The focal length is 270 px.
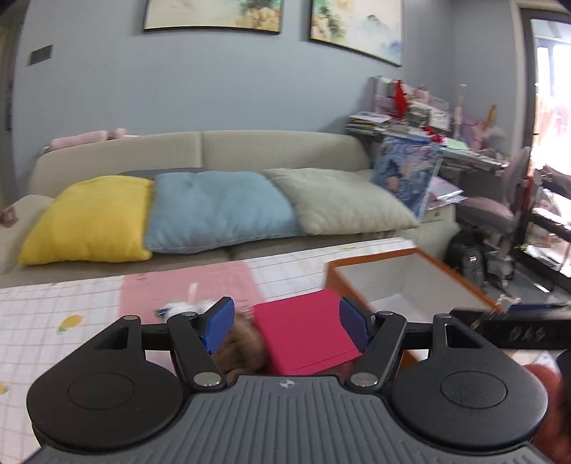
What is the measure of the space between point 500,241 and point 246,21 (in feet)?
7.42

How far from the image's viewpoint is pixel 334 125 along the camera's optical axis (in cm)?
163.6

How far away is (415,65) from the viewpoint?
1.64 meters

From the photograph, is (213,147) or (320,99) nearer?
(213,147)

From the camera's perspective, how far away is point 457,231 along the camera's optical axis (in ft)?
3.43

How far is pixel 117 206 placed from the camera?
62.0 cm

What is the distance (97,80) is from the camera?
0.97 meters

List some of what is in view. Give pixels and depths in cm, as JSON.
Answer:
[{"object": "brown furry toy", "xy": [243, 348], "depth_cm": 26.1}]

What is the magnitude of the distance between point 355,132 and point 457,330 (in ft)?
5.68

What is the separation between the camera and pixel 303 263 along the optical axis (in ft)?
2.10

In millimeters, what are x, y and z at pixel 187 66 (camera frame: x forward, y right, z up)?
(1157, -545, 940)

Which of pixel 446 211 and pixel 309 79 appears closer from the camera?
pixel 446 211

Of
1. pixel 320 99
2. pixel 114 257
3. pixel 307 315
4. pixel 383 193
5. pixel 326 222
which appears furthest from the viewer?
pixel 320 99

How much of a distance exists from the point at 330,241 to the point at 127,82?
1334 mm

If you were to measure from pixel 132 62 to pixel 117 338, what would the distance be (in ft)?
5.15

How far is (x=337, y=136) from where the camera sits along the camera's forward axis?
1524 millimetres

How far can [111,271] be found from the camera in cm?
55.1

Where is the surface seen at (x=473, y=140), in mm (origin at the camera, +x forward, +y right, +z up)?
(1692, 1536, 814)
